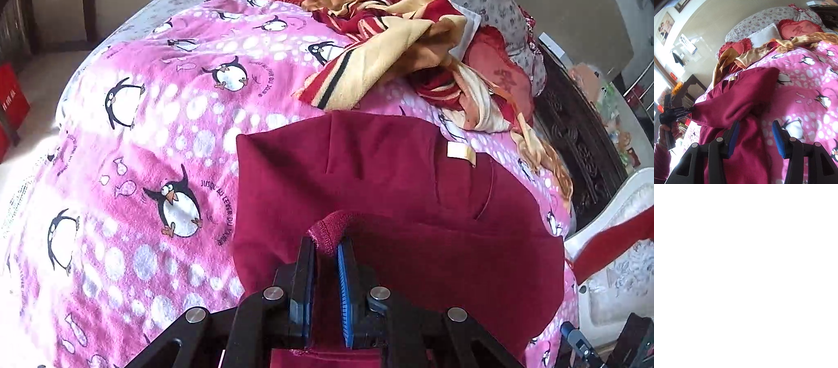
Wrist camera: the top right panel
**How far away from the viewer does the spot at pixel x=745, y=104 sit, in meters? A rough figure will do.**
0.20 m.

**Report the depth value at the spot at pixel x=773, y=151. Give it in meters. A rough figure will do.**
0.14 m.

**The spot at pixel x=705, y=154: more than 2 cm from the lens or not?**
Yes.

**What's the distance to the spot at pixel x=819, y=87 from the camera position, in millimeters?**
172 mm.

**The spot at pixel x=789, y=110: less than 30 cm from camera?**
Yes.

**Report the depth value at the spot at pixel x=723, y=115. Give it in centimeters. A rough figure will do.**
24 cm.

